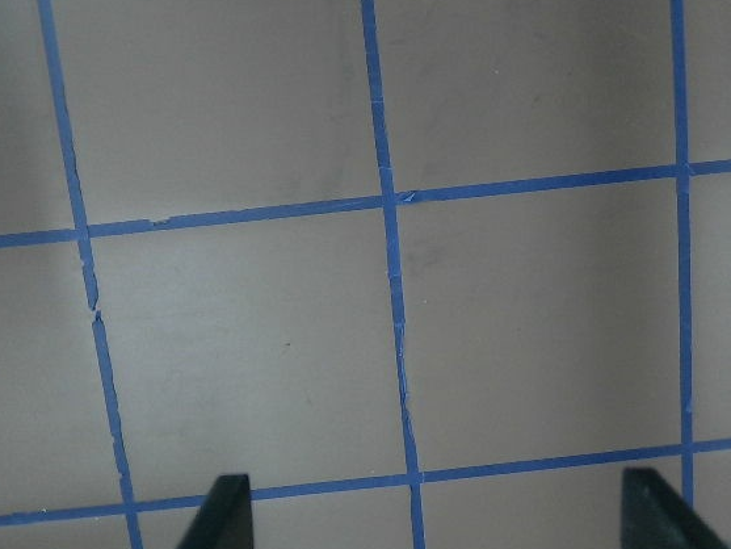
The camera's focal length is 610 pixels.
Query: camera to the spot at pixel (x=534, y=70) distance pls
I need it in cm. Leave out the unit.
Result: 46.3
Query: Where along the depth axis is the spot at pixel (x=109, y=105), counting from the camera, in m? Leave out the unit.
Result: 0.471
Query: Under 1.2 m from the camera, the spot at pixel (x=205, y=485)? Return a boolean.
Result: True
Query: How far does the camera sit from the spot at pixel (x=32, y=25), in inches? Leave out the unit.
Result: 18.2
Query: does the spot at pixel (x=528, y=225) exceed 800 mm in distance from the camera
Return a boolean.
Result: False
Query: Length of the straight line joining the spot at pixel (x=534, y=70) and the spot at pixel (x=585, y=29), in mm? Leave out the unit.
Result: 49
